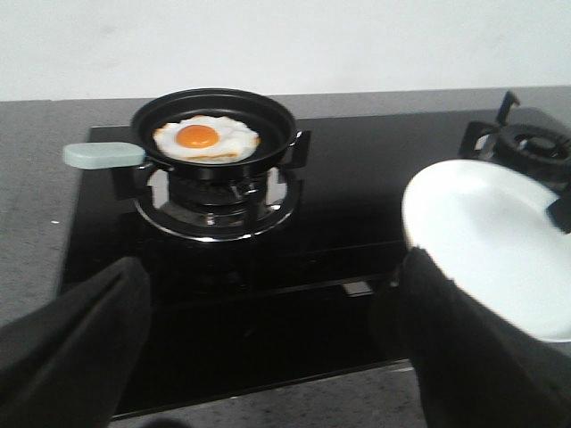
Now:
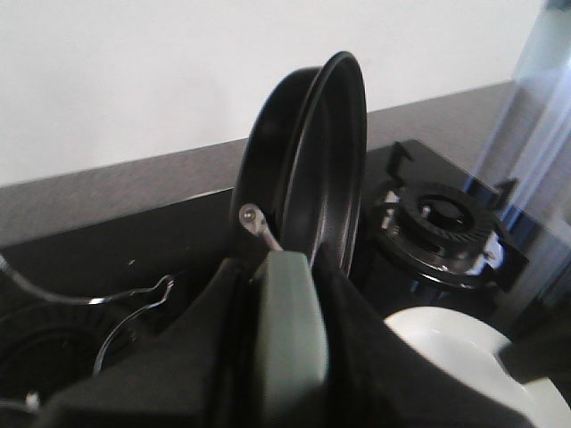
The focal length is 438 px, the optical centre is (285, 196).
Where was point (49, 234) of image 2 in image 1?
hidden
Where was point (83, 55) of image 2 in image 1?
out of view
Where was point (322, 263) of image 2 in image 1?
on the gripper
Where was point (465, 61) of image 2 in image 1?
out of view
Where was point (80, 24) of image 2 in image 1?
out of view
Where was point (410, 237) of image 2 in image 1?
[502, 160]
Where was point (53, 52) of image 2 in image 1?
out of view
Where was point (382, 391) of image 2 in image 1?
on the gripper
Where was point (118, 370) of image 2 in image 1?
on the gripper
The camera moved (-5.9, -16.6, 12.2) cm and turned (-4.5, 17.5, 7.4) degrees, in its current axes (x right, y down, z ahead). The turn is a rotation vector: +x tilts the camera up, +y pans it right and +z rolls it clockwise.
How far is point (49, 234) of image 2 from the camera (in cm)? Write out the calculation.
In image 1: hidden, so can't triangulate
Depth by eye ≈ 45.2 cm
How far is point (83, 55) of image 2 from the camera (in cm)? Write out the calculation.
In image 1: out of view, so can't triangulate
Depth by eye ≈ 44.7 cm
